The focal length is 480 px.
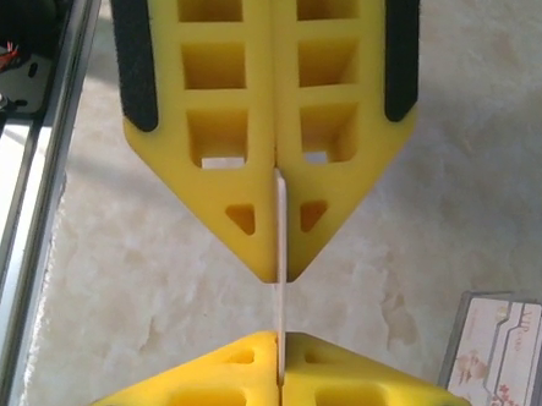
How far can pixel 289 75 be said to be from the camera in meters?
0.080

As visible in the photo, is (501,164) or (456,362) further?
(501,164)

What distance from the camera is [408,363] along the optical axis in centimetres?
37.7

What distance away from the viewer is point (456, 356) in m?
0.375

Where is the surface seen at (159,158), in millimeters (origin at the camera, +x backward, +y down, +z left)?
(-81, -8, 19)

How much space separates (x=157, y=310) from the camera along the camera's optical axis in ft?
1.201

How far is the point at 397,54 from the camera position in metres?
0.081

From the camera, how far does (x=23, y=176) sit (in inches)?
15.34

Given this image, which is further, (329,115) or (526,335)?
(526,335)

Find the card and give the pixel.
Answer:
(283,306)

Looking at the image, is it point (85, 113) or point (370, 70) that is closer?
point (370, 70)

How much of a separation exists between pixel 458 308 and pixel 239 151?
1.153 feet

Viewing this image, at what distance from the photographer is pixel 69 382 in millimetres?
340

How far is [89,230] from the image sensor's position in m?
0.381

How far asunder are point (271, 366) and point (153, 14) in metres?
0.059

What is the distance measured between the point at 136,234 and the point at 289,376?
0.330m

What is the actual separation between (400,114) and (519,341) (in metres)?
0.330

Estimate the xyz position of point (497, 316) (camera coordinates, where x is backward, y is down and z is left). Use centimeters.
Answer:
(-37.2, 8.7, -17.4)
